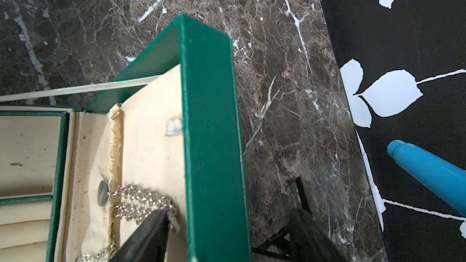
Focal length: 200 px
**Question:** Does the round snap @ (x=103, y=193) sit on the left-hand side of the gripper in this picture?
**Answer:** yes

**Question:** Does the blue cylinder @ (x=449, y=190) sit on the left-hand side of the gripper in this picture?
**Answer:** no

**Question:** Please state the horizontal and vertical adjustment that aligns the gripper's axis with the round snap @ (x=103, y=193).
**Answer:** left by 9.4 centimetres and down by 3.8 centimetres

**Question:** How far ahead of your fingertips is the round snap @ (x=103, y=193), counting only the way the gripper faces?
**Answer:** ~4.3 centimetres

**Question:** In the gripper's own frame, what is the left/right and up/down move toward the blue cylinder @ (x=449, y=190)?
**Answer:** right by 20.1 centimetres and down by 5.8 centimetres

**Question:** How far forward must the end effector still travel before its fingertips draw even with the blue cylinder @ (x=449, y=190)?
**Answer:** ~6.6 centimetres

